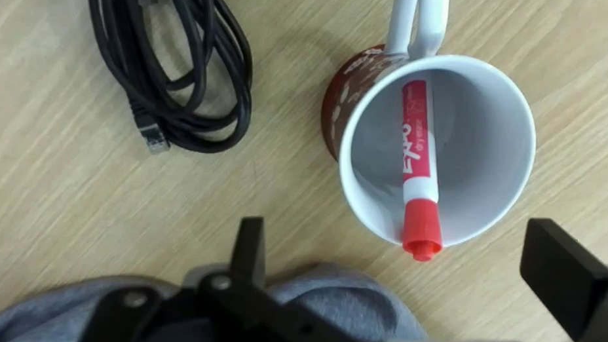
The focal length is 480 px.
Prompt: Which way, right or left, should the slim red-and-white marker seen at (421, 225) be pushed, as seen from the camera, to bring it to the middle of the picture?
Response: left

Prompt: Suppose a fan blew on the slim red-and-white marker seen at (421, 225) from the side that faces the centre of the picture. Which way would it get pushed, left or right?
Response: right

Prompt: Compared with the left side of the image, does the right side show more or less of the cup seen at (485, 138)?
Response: more

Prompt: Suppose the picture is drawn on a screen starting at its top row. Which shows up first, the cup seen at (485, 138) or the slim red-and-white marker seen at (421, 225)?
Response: the cup

